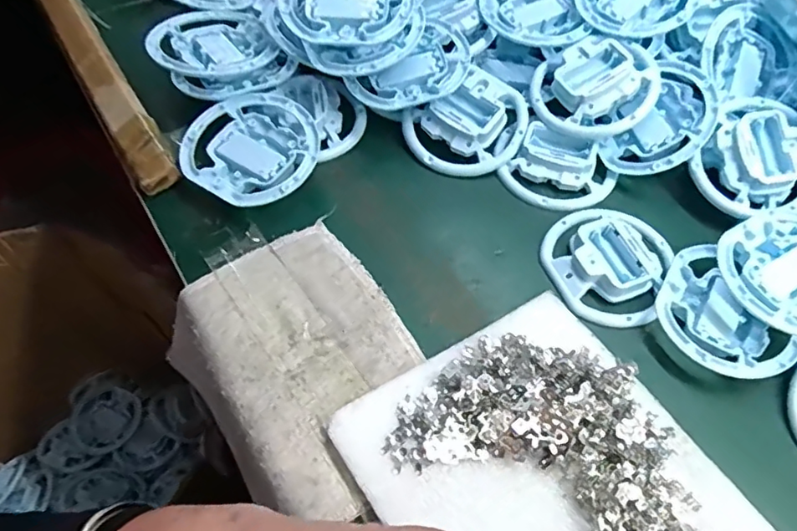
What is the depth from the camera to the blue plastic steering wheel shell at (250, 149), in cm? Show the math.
Edge pixels: (178, 152), (320, 152)
Actual span parallel to the image plane: about 11.2 cm
Apparent span = 320 - 178 = 142 px
Focal length: about 570 px
Depth = focal length * actual span / apparent span = 570 * 11.2 / 142 = 45.0 cm
